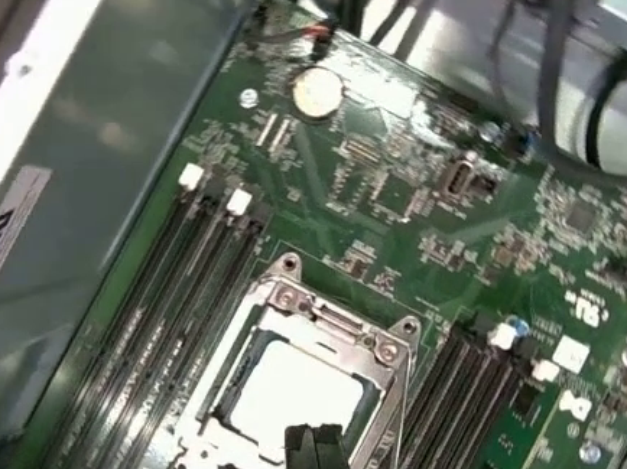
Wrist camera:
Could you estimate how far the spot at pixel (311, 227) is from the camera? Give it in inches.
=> 9.3 in.
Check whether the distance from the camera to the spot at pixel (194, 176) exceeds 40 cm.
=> No.
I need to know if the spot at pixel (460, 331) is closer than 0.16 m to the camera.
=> No.
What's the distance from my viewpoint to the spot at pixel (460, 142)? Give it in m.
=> 0.243 m.
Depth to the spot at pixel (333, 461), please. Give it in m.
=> 0.127 m.
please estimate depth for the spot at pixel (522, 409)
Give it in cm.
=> 22.7 cm.
